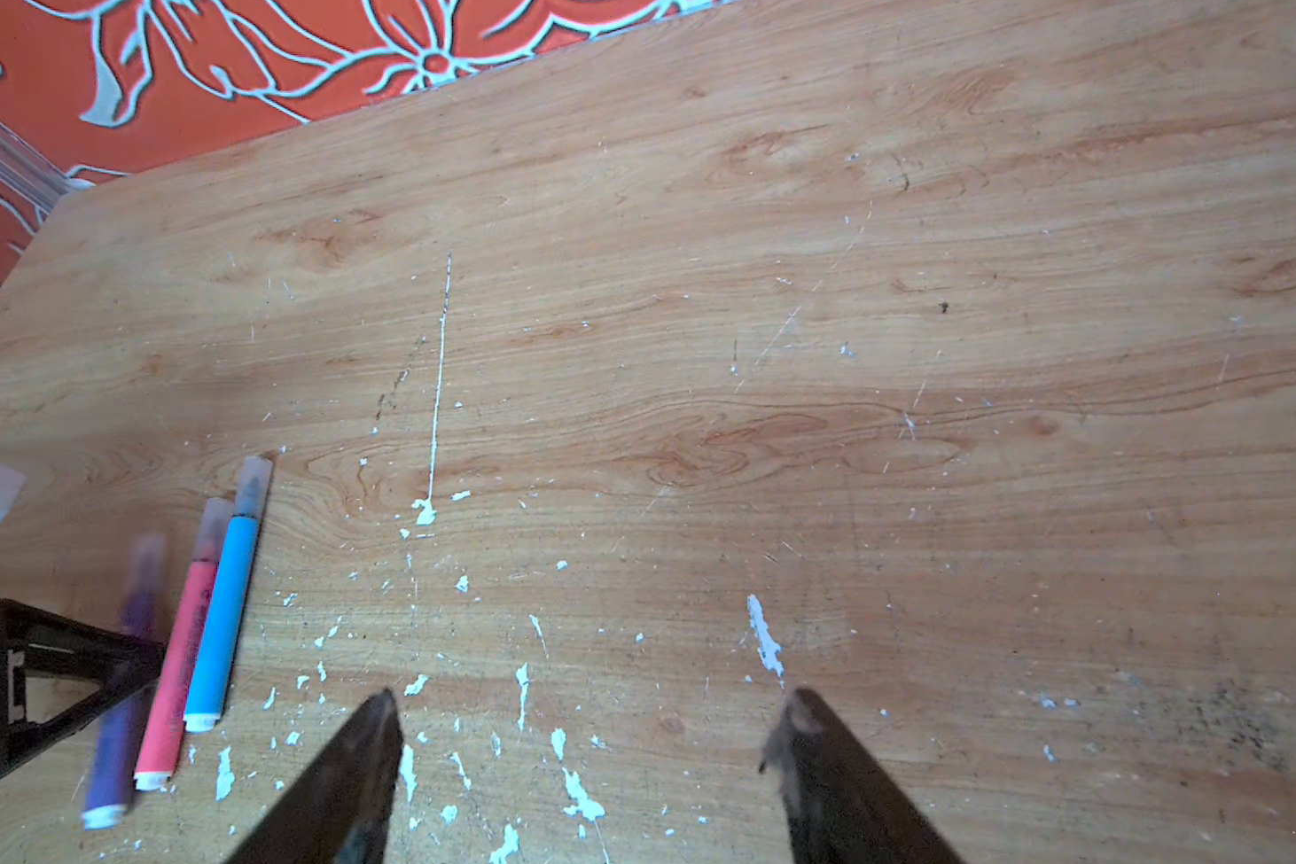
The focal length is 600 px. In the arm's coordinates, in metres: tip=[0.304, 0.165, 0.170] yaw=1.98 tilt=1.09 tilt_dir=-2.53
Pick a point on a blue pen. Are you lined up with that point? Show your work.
Blue pen: pixel (211, 677)
Going straight down, the gripper lands at: (734, 766)
Offset right in the image ≈ -0.245 m
Offset up in the image ≈ 0.039 m
Image right, in the arm's axes = (cos(yaw), sin(yaw)) = (cos(1.98), sin(1.98)) = (-0.398, 0.917)
Image up, in the arm's axes = (-sin(yaw), cos(yaw)) = (-0.917, -0.398)
Move = offset right × image right + offset up × image up = -0.245 × (-0.398, 0.917) + 0.039 × (-0.917, -0.398) = (0.062, -0.240) m
New position = tip + move = (0.304, 0.165) + (0.062, -0.240) = (0.366, -0.075) m
Length of the move = √(0.062² + (-0.240)²) = 0.248 m
Lined up (within 0.02 m)? 0.248 ≥ 0.02, so no
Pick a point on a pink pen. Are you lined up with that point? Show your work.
Pink pen: pixel (158, 758)
Going straight down, the gripper lands at: (734, 766)
Offset right in the image ≈ -0.264 m
Offset up in the image ≈ 0.007 m
Image right, in the arm's axes = (cos(yaw), sin(yaw)) = (cos(1.98), sin(1.98)) = (-0.398, 0.917)
Image up, in the arm's axes = (-sin(yaw), cos(yaw)) = (-0.917, -0.398)
Move = offset right × image right + offset up × image up = -0.264 × (-0.398, 0.917) + 0.007 × (-0.917, -0.398) = (0.099, -0.245) m
New position = tip + move = (0.304, 0.165) + (0.099, -0.245) = (0.403, -0.080) m
Length of the move = √(0.099² + (-0.245)²) = 0.264 m
Lined up (within 0.02 m)? 0.264 ≥ 0.02, so no
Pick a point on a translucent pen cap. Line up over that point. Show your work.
Translucent pen cap: pixel (216, 515)
Going straight down, the gripper lands at: (734, 766)
Offset right in the image ≈ -0.285 m
Offset up in the image ≈ 0.125 m
Image right, in the arm's axes = (cos(yaw), sin(yaw)) = (cos(1.98), sin(1.98)) = (-0.398, 0.917)
Image up, in the arm's axes = (-sin(yaw), cos(yaw)) = (-0.917, -0.398)
Move = offset right × image right + offset up × image up = -0.285 × (-0.398, 0.917) + 0.125 × (-0.917, -0.398) = (-0.001, -0.311) m
New position = tip + move = (0.304, 0.165) + (-0.001, -0.311) = (0.303, -0.146) m
Length of the move = √((-0.001)² + (-0.311)²) = 0.311 m
Lined up before moving (within 0.02 m)? 0.311 ≥ 0.02, so no
